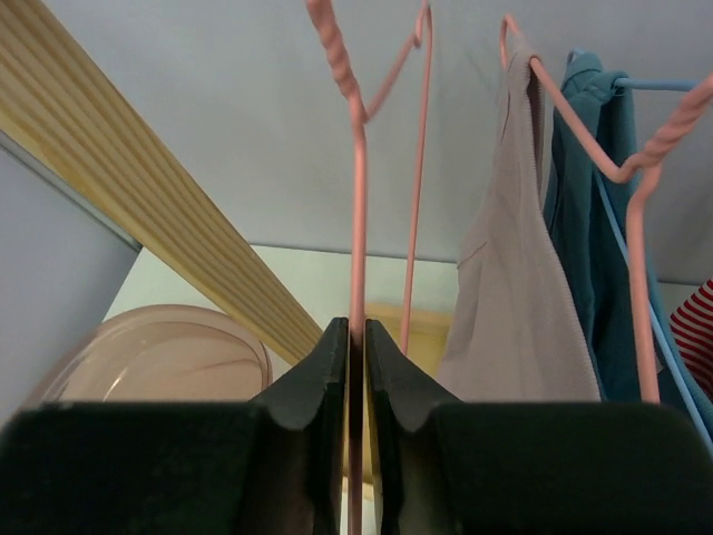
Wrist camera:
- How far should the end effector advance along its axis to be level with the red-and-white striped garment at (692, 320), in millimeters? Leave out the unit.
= 112
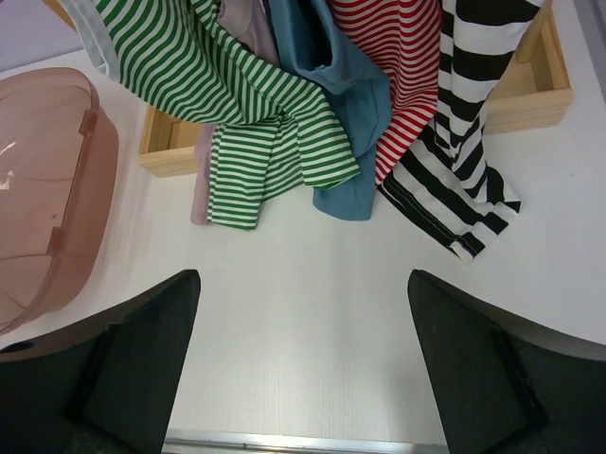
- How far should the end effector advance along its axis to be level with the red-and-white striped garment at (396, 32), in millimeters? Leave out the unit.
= 254
